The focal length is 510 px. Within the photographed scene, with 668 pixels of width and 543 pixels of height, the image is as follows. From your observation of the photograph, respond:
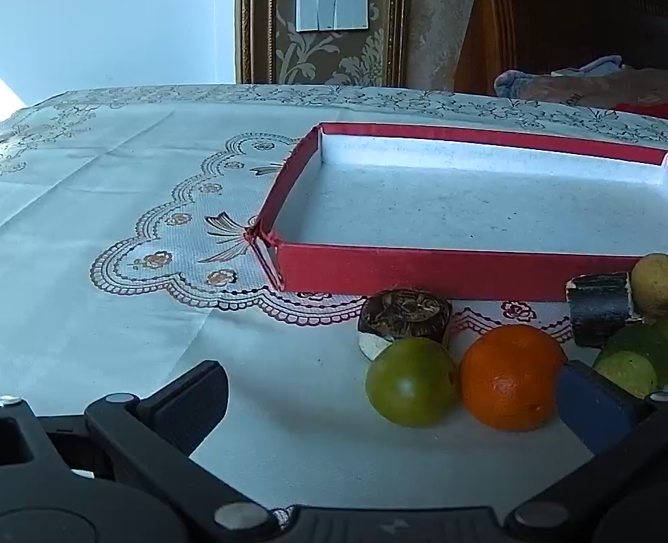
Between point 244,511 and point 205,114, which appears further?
point 205,114

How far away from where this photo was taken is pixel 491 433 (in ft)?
0.603

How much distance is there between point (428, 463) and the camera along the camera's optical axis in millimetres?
173

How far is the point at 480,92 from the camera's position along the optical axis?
4.058ft

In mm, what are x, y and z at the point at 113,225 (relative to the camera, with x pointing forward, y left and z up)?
(329, 152, 29)

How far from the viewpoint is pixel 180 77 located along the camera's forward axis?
2.985ft

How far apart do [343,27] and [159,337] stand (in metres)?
0.941

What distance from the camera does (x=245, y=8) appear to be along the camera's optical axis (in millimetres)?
856

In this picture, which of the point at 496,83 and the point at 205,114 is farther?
the point at 496,83

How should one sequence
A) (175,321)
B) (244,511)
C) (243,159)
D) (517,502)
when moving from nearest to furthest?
(244,511) < (517,502) < (175,321) < (243,159)

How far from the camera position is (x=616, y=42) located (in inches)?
59.96

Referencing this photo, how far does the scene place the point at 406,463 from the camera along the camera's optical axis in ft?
0.572

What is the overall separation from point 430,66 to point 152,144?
0.978m

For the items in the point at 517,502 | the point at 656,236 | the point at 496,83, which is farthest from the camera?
the point at 496,83

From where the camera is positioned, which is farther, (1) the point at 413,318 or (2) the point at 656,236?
(2) the point at 656,236

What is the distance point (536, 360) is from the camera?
17.6cm

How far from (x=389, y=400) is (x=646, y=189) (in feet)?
1.127

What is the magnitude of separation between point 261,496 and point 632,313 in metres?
0.172

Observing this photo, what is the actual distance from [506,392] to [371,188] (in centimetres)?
23.1

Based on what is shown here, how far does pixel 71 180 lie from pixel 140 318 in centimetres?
22.5

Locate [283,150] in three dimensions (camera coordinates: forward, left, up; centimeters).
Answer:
(45.9, 4.8, 11.0)

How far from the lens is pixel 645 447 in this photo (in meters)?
0.071

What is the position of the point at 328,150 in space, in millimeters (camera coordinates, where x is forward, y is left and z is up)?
(409, 6, 97)
